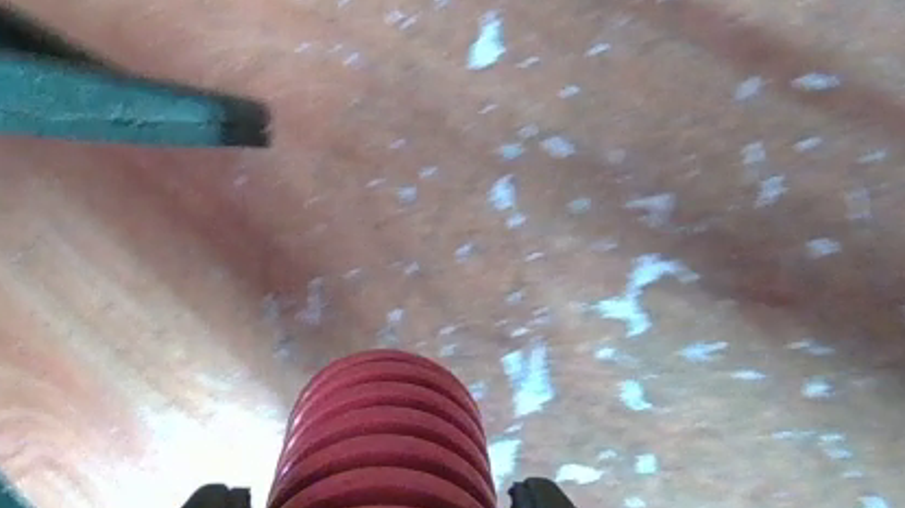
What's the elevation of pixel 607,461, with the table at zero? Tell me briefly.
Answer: Pixel 607,461 is 0.0 inches above the table.
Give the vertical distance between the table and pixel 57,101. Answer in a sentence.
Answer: Relative to the table, the height of pixel 57,101 is 7.4 inches.
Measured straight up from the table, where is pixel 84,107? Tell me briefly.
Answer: Measured up from the table, pixel 84,107 is at 7.4 inches.
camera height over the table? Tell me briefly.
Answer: The camera is 10.4 inches above the table.
